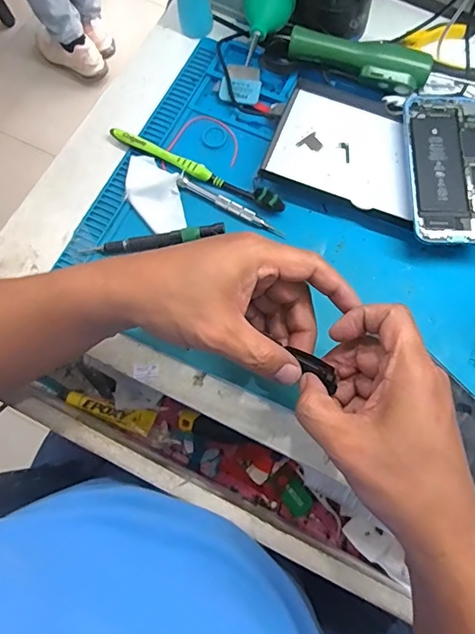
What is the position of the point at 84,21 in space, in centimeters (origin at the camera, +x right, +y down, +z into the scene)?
(-42.2, -81.9, 131.8)

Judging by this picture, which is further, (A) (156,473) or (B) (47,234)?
(B) (47,234)

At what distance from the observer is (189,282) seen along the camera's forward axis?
0.297m

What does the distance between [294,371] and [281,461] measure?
18.6 cm

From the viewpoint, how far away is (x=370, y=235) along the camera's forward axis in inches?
17.05

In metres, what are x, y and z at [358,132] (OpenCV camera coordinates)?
(0.116, -0.177, 0.443)

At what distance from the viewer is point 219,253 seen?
0.997ft

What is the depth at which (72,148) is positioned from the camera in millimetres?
475

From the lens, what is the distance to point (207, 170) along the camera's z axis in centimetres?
45.1

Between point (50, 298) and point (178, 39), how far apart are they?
347 millimetres

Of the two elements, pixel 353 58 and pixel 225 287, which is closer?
pixel 225 287

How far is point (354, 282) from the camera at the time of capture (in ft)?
1.385

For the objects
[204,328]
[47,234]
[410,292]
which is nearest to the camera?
[204,328]

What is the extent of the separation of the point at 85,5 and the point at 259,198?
118.3 centimetres

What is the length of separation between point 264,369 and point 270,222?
0.169 metres

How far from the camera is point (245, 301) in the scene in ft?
1.033

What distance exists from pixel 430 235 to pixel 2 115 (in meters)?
1.408

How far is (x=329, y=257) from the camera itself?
16.98 inches

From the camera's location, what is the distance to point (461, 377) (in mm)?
395

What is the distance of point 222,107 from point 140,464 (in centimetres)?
34.1

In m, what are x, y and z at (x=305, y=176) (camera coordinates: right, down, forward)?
(0.064, -0.131, 0.438)

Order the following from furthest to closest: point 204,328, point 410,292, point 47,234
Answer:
point 47,234
point 410,292
point 204,328

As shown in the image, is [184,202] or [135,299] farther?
[184,202]
